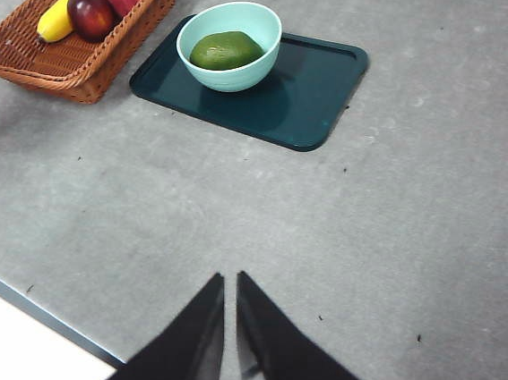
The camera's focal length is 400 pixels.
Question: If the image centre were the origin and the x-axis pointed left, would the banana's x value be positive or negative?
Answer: positive

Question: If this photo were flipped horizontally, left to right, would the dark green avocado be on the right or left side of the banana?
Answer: left

